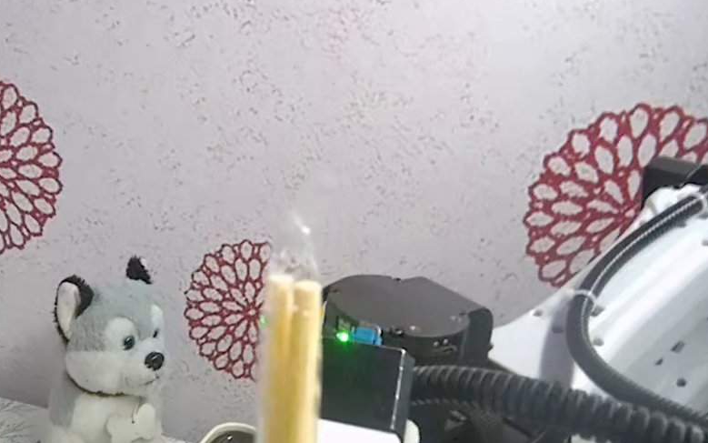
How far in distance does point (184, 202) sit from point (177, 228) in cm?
3.2

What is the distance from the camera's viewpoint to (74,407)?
1.907ft

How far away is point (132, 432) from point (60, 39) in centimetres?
42.9

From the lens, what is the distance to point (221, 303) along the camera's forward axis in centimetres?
73.8

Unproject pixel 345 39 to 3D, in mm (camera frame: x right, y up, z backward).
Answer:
(-17, 179, -682)

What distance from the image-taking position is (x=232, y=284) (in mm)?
733

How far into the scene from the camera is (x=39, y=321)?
2.449 feet

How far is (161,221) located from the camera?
720 mm

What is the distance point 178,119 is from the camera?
0.698m

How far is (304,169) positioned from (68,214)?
0.984 feet

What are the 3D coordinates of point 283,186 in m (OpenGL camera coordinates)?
(-0.089, 0.036, -0.710)

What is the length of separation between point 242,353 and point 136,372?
201 mm

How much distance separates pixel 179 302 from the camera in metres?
0.739

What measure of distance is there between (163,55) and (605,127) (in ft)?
1.567

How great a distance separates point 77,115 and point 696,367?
642 mm

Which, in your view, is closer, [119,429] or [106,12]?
[119,429]

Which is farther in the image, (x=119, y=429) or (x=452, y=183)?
(x=452, y=183)

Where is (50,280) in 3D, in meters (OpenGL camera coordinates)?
(-0.398, -0.071, -0.737)

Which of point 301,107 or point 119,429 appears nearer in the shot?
point 119,429

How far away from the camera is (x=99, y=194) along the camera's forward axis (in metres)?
0.715

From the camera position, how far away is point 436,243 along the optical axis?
2.368 ft
